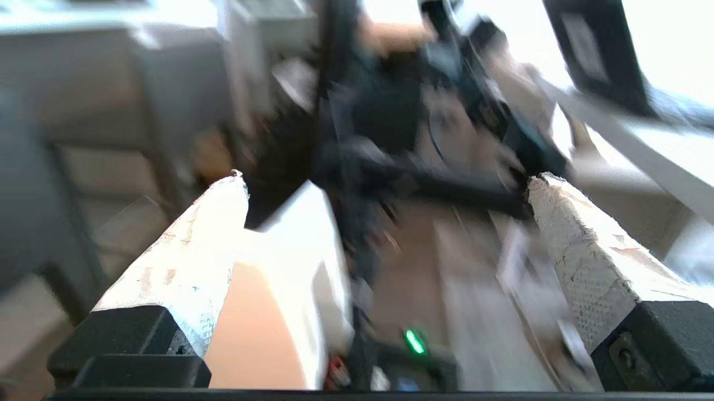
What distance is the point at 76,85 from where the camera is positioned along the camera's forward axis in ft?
4.651

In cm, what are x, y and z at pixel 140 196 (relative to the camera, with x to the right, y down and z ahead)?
(-104.5, -4.3, 173.9)

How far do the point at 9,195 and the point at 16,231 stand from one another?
0.052m

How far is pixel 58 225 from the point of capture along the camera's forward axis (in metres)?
0.553

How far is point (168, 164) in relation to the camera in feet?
3.062

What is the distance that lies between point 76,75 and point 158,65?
856 millimetres

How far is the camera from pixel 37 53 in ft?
4.512

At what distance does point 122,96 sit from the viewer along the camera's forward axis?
4.621 ft

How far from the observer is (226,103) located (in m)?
1.148

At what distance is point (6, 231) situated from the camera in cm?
48.0

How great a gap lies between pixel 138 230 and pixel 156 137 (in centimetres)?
85.6

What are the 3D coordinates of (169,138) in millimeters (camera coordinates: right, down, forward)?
(-478, -170, 916)

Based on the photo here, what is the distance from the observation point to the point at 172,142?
928mm

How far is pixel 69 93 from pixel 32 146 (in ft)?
4.045

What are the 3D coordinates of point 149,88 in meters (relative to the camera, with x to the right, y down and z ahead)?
(-0.483, -0.272, 0.835)

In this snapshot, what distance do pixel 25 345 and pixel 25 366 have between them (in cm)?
8.4

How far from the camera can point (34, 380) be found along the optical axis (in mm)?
948

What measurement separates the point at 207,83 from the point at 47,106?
3.160 feet
